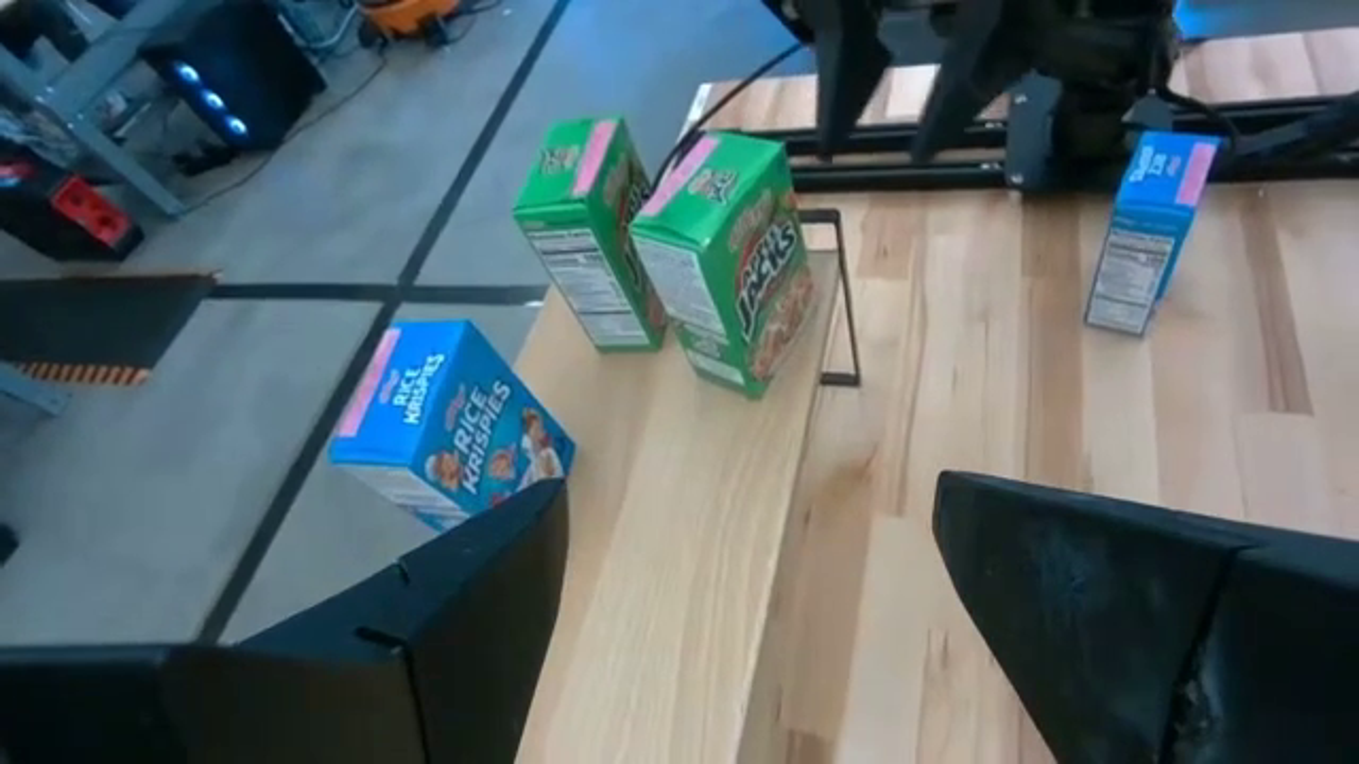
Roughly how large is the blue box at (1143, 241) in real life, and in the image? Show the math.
Actual span ≈ 13.7 cm
Edge pixels: (1114, 330), (1179, 135)
Apparent span = sqrt((1179 - 1114)^2 + (330 - 135)^2) = 206 px
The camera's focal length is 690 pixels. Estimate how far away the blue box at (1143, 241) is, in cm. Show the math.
Depth = focal length * actual span / apparent span = 690 * 13.7 / 206 = 45.9 cm
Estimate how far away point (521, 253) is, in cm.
210.6
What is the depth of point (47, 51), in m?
2.704
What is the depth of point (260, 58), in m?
2.840
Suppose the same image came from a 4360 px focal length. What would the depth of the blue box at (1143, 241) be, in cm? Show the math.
Depth = focal length * actual span / apparent span = 4360 * 13.7 / 206 = 290.0 cm
